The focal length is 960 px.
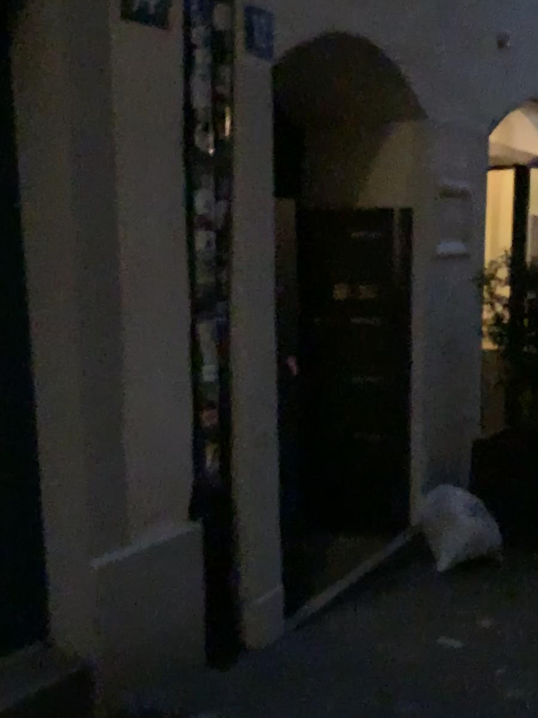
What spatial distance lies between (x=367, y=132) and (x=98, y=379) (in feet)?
8.74

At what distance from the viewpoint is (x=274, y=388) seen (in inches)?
141

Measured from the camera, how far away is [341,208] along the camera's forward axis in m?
5.01

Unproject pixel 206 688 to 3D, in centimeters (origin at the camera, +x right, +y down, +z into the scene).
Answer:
(-21, 109, 311)

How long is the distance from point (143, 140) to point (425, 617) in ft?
7.64

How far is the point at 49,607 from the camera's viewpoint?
289 centimetres

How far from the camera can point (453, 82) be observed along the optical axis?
500 cm

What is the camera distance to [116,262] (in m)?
2.83

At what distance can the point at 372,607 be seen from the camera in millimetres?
4147

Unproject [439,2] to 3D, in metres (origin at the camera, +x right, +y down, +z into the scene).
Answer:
(0.83, -1.73, 4.76)

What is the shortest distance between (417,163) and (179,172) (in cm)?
216

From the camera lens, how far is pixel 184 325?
3.13 metres

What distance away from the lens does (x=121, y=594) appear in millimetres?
2919

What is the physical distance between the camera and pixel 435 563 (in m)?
4.85

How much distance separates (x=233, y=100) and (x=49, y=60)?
0.75 metres

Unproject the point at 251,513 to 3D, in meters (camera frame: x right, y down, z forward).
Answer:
(-0.07, 0.57, 3.50)
